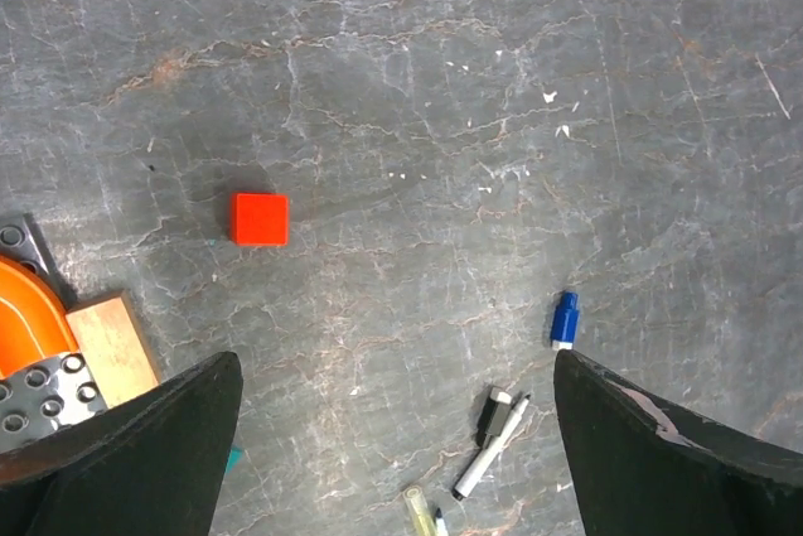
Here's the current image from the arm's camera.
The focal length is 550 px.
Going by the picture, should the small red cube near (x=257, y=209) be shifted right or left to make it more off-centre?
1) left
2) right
1
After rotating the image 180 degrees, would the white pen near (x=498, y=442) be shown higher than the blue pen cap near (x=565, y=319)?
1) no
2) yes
2
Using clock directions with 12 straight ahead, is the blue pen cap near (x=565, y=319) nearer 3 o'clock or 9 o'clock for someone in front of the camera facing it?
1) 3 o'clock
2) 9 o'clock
2
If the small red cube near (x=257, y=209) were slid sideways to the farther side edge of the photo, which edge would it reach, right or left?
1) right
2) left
1
